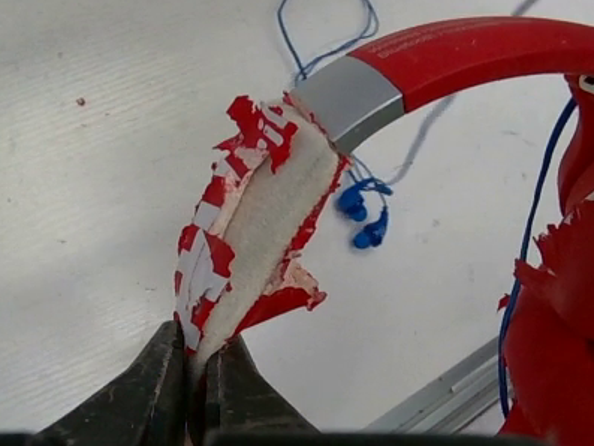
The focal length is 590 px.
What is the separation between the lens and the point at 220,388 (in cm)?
9.6

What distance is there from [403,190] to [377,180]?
0.077 feet

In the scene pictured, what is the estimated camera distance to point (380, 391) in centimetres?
41.4

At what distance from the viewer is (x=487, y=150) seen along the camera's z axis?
472 millimetres

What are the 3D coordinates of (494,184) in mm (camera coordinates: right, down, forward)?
(150, -28, 476)

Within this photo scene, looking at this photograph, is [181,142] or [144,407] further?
[181,142]

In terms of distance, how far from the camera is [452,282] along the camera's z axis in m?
0.451

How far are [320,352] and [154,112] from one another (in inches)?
7.30

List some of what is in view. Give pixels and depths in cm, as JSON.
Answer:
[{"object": "headband", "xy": [475, 45], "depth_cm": 11.5}]

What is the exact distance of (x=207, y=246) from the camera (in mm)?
112

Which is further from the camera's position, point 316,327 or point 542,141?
point 542,141

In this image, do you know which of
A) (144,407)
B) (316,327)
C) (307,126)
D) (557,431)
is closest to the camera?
(144,407)

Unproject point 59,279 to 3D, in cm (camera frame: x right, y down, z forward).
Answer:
(-12.8, 3.0, 30.2)

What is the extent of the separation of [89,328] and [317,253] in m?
0.155

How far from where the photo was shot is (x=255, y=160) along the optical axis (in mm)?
109

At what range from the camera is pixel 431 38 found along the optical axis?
0.382ft

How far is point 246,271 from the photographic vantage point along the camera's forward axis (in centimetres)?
10.9

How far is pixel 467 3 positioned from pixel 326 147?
1.337 ft
